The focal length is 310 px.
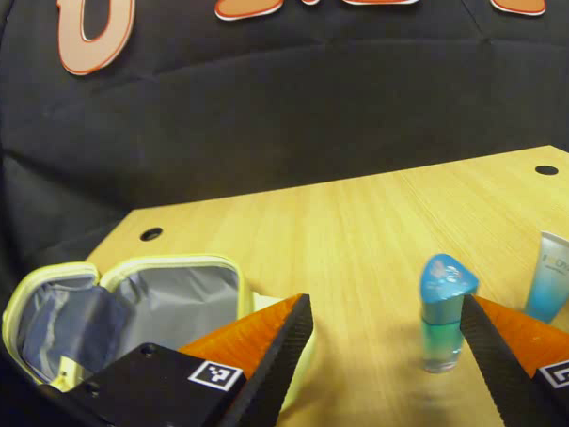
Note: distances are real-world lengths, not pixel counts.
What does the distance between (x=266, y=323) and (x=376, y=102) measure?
543 millimetres

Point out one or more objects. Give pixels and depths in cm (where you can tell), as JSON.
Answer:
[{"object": "light-blue tube", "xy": [556, 276], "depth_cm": 15.4}, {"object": "small pale-yellow suitcase", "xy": [67, 297]}, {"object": "blue-capped bottle", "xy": [441, 322], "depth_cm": 16.1}, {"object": "wooden table", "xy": [367, 221], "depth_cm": 50.7}]

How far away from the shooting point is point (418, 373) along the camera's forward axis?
23.7 centimetres

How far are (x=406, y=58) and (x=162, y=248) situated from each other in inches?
25.15

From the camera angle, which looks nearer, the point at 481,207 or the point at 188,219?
the point at 481,207

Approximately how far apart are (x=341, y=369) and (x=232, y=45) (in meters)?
0.60

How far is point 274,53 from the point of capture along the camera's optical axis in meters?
0.50

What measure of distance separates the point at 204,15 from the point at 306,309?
1.917 feet

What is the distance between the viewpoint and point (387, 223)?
0.48 m

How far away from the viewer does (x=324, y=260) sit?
1.458ft

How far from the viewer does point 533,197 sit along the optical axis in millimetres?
410

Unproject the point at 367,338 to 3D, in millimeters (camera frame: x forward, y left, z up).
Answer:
(298, -78, -158)

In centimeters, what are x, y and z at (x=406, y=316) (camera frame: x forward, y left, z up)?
(30.7, -12.8, -13.9)

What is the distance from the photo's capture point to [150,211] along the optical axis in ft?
2.46

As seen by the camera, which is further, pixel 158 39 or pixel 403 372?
pixel 158 39

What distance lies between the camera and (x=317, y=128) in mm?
583

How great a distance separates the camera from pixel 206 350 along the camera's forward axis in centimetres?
10.2

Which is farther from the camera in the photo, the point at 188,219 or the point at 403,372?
the point at 188,219
